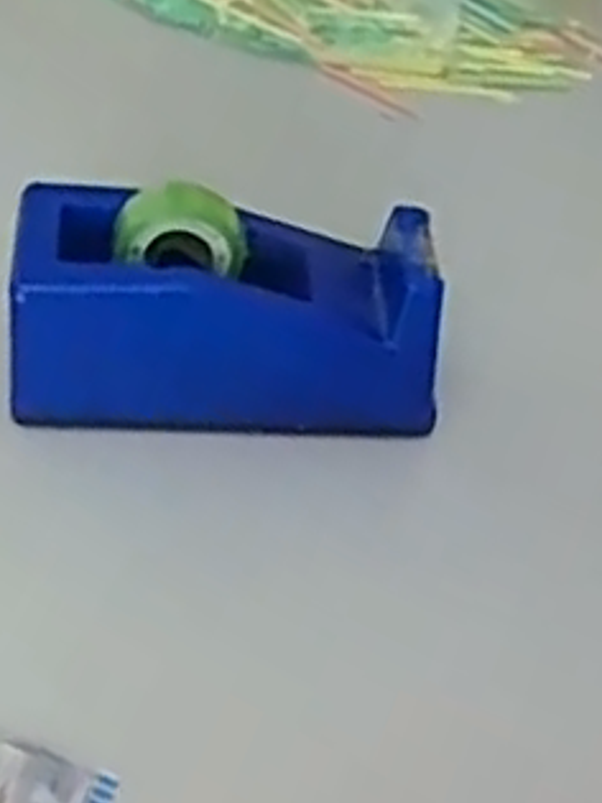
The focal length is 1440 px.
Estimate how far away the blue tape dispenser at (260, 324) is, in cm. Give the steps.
Edge pixels: (8, 301), (441, 327)
True span ≈ 15.2 cm
Span in pixels = √((441 - 8)² + (327 - 301)²) = 434 px
Depth = focal length × true span / span in pixels = 1440 × 15.2 / 434 = 50.4 cm
